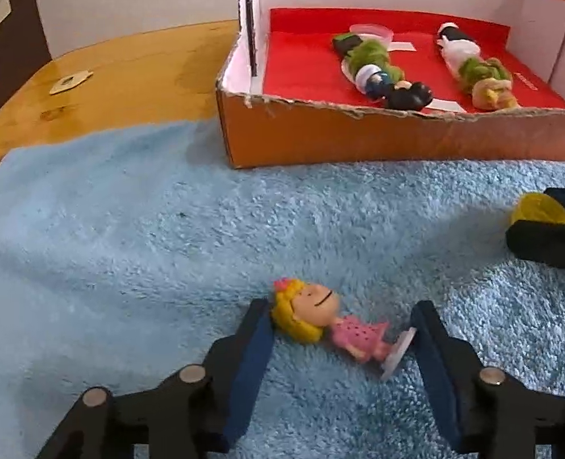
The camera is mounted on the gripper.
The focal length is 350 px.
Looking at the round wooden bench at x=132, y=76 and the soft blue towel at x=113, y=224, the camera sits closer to the soft blue towel.
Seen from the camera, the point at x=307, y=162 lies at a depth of 16.8 cm.
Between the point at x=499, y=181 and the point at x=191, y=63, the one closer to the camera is the point at x=499, y=181.
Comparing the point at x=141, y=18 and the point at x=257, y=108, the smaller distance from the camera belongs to the point at x=257, y=108.
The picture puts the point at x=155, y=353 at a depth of 11.5 cm.
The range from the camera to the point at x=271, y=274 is 13.2 cm.
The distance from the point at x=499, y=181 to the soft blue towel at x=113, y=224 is 19.3 cm.
